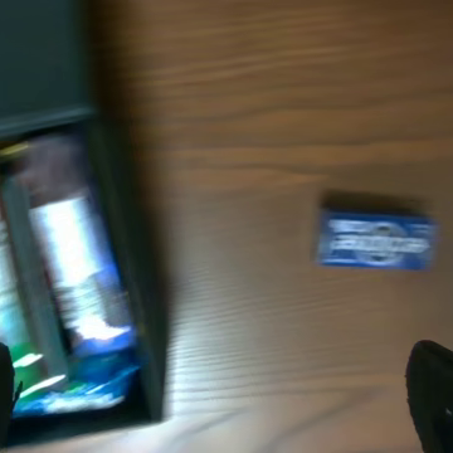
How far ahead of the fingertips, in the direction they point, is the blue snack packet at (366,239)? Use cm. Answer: 17.9
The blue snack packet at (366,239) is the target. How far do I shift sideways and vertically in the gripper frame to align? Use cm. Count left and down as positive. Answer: (-10.9, 5.4)
